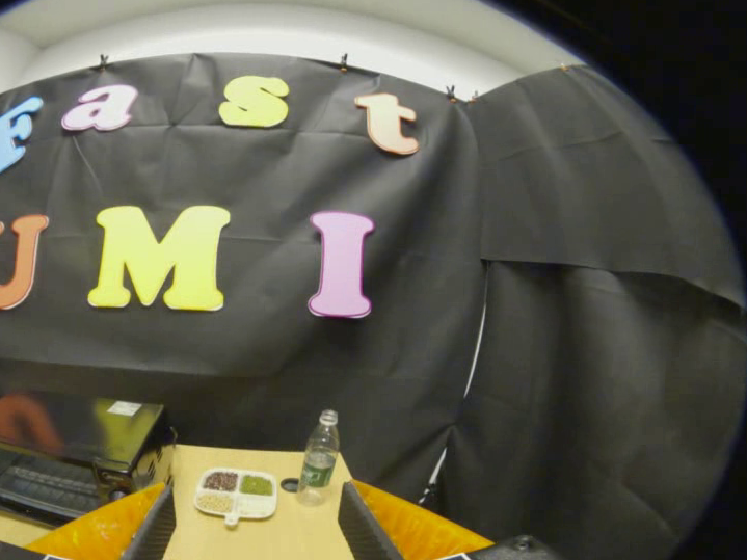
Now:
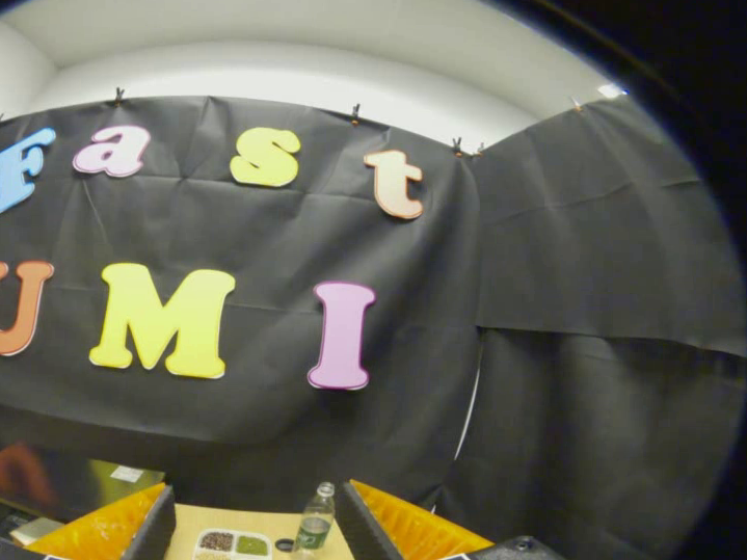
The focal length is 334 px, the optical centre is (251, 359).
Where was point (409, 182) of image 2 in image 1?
[403, 121]
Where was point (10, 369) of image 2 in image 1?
[11, 321]
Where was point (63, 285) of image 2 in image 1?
[59, 234]
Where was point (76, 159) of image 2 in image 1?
[64, 119]
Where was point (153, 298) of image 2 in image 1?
[148, 236]
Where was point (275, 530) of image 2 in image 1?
[280, 468]
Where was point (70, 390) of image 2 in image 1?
[70, 335]
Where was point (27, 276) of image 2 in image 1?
[23, 230]
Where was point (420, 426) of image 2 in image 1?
[427, 360]
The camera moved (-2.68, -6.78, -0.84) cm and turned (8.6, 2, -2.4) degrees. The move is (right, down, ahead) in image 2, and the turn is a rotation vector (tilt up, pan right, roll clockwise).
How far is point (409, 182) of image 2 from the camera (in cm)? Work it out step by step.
In image 1: (403, 121)
Lens distortion: too large to triangulate
Depth by eye ≈ 81.9 cm
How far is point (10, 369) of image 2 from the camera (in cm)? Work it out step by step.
In image 1: (11, 321)
Lens distortion: too large to triangulate
Depth by eye ≈ 76.3 cm
